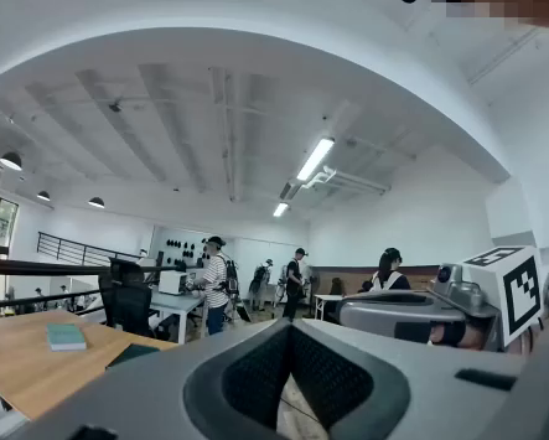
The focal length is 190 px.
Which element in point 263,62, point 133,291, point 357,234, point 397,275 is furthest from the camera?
point 357,234

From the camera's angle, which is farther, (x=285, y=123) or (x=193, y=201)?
(x=193, y=201)

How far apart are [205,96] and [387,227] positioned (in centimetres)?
374.1

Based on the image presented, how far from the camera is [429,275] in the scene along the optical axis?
2.017 meters

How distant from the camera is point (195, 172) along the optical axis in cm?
507.1

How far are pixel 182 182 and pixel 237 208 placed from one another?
6.593 ft

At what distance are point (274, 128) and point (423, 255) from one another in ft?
10.084

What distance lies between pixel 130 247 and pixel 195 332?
14.104ft

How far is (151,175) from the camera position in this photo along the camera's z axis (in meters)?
5.262

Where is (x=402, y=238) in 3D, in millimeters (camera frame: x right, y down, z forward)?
(2066, 285, 2654)

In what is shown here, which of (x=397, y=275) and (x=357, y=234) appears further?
(x=357, y=234)

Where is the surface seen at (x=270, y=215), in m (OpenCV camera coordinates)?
(-0.123, -0.165, 6.105)

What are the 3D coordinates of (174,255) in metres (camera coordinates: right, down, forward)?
(-3.166, 1.103, 5.473)

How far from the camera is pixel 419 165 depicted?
8.105ft

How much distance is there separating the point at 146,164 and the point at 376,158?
18.365 ft

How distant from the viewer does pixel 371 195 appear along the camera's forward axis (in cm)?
362.1

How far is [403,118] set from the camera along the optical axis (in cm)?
92.2

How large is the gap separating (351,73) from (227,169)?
3.947 metres

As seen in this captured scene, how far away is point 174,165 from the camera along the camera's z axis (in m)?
4.898

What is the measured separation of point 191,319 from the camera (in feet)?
9.937

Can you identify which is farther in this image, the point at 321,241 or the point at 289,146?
the point at 321,241

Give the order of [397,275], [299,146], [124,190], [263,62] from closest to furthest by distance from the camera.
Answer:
[263,62] < [397,275] < [299,146] < [124,190]

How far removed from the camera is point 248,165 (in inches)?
170.07
